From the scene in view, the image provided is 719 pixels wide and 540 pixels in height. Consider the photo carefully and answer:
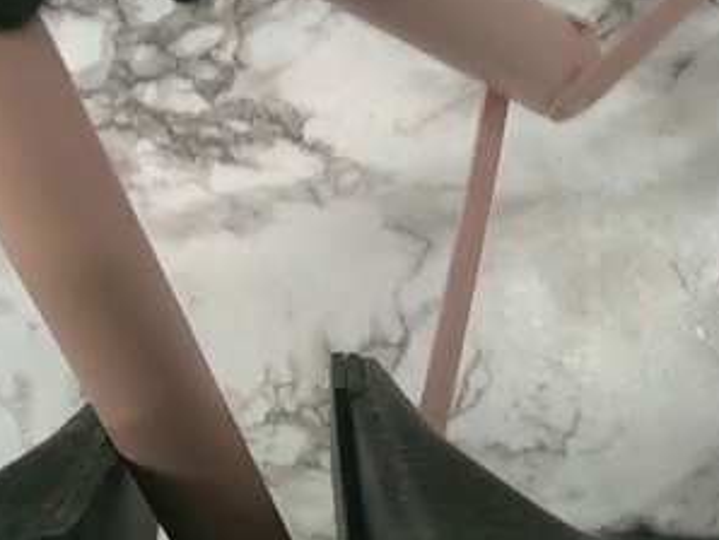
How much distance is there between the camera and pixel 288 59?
1.030 ft

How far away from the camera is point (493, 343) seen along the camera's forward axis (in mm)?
266

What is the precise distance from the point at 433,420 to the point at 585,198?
6.00 inches

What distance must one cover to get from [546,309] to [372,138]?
0.078 m

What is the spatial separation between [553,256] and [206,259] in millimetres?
126

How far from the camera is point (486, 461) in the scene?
0.329ft

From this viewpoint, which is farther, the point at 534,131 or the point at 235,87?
the point at 235,87

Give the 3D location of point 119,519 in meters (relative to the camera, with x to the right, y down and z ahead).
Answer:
(-0.029, 0.030, 0.112)

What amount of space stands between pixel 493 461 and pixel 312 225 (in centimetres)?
20.8

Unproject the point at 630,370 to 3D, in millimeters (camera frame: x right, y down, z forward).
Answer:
(69, 25, 245)

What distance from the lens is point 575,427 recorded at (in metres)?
0.251

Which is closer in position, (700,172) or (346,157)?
(700,172)

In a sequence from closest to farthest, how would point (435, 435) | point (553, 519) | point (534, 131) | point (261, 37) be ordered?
point (553, 519), point (435, 435), point (534, 131), point (261, 37)

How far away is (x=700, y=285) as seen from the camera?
0.777 feet

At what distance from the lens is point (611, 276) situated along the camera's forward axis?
0.249 metres

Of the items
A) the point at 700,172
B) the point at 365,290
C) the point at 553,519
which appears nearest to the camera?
the point at 553,519

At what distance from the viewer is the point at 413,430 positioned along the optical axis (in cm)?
11.5

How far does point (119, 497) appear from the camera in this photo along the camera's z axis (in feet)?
0.366

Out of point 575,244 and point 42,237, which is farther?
point 575,244

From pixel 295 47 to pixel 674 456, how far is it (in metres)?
0.173

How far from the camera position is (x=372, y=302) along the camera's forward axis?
0.289m

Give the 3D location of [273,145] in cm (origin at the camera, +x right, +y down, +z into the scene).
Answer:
(-2.9, -4.1, 31.5)
